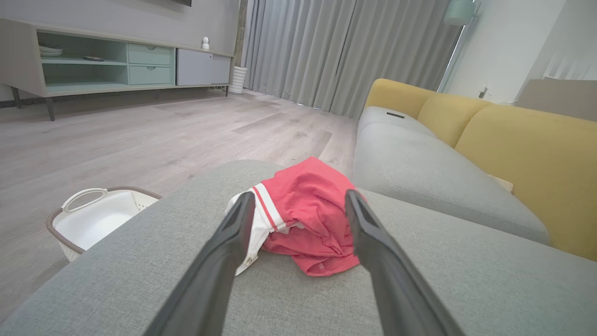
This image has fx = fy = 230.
What's the camera depth reading for point (408, 94)? Spell it out.
nine feet

Which one is deeper in the image, point (495, 169) or point (264, 267)?
point (495, 169)

What depth would a depth sensor at the camera report for point (194, 63)? Spell it out.
seven feet

Camera distance of point (517, 98)? Spell it out.
five feet

Distance of point (407, 101) from the lens? Spell it out.
nine feet

If you stretched a string from point (170, 249) straight to point (408, 94), how long would it be? Spell it out.
ten feet

